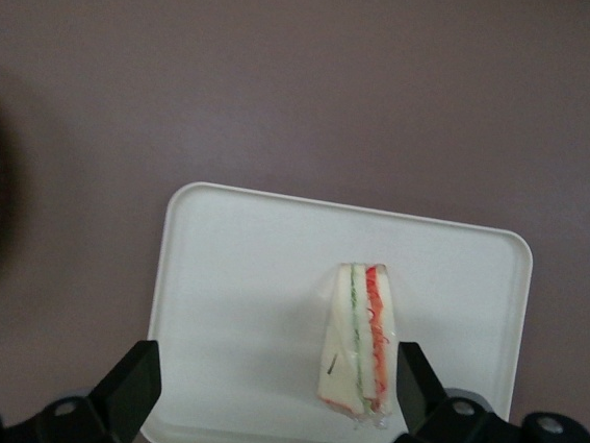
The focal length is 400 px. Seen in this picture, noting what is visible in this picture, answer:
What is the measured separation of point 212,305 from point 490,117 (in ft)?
1.151

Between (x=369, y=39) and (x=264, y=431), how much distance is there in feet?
1.373

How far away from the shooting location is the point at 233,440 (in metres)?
0.413

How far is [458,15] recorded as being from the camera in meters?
0.416

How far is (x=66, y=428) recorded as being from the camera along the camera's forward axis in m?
0.099

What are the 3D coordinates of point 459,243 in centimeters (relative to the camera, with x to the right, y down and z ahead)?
(17.3, 2.3, 41.8)

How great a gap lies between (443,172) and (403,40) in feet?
0.476

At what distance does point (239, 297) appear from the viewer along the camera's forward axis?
1.355 ft

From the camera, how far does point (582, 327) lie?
1.389ft

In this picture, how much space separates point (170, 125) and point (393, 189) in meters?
0.237

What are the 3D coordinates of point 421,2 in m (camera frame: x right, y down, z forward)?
(0.134, -0.230, 0.415)

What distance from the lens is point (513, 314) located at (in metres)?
0.420

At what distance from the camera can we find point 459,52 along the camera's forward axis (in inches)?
16.42

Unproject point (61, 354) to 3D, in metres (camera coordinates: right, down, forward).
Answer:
(-0.231, 0.132, 0.410)

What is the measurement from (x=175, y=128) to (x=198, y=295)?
0.556 ft

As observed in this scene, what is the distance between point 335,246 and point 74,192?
266 millimetres

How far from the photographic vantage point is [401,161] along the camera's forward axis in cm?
41.7

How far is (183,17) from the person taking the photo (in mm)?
409
